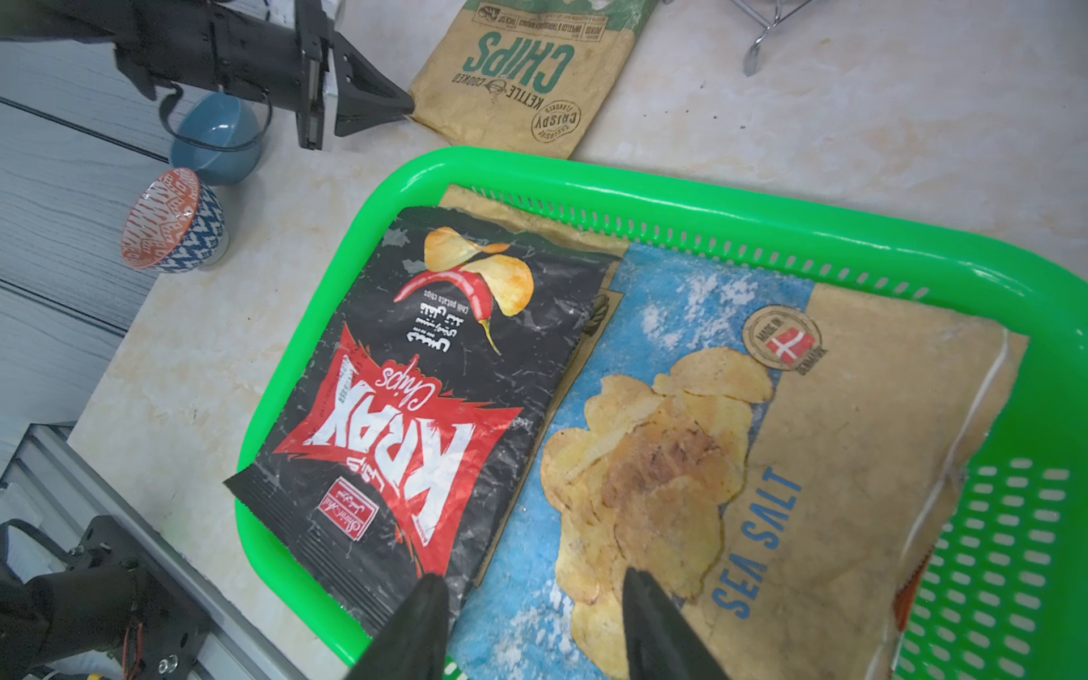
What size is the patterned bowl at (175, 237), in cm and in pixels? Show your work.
Actual size ≈ 11.9 cm
Opposite edges: (121, 237), (220, 207)
Size in pixels = sqrt((220 - 121)^2 + (237 - 207)^2) = 103 px
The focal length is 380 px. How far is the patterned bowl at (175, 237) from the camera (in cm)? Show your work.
Distance = focal length * actual size / size in pixels = 380 * 11.9 / 103 = 43.9 cm
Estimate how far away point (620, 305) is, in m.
0.19
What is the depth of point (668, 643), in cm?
6.8
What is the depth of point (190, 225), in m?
0.39
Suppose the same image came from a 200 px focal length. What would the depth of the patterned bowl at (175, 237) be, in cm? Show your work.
Distance = focal length * actual size / size in pixels = 200 * 11.9 / 103 = 23.1 cm
